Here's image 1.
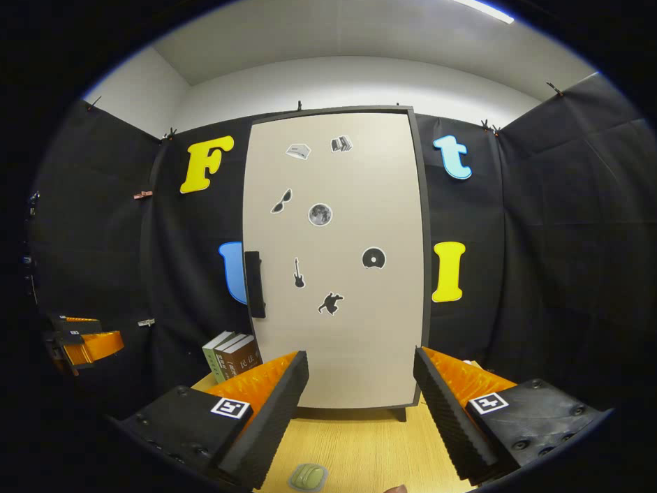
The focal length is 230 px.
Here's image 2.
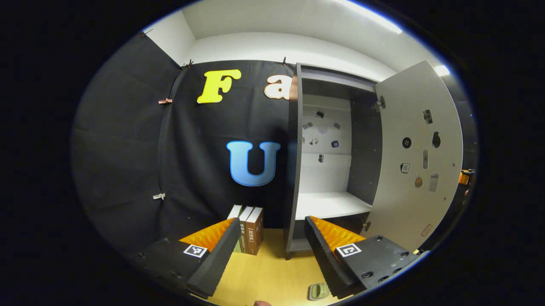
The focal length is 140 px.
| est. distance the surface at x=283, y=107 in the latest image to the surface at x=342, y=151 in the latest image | 47.5 centimeters |
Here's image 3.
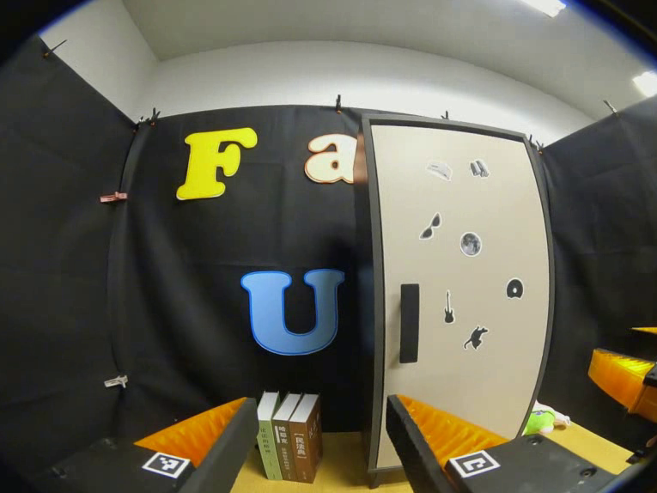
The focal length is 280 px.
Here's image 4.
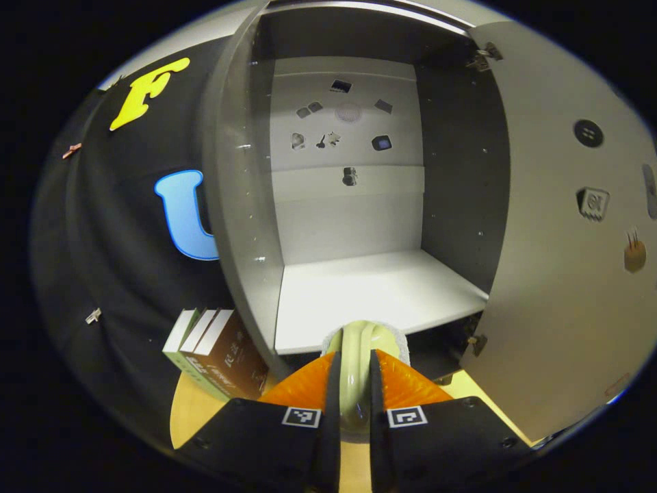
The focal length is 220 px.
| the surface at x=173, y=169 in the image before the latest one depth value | 83.2 centimeters |
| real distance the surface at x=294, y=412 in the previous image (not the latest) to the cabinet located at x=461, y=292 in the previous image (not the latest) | 46.3 centimeters |
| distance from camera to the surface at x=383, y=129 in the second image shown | 41.2 centimeters |
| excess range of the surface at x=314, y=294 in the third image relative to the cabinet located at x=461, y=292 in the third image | 42.3 centimeters |
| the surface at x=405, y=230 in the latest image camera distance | 54.2 centimeters |
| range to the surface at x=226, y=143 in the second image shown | 78.8 centimeters |
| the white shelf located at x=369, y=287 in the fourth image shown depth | 39.1 centimeters |
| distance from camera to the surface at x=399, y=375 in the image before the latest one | 41.6 centimeters |
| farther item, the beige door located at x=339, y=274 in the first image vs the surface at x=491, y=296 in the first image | the surface at x=491, y=296 in the first image |
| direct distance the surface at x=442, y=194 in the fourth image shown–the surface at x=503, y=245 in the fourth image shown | 22.1 centimeters |
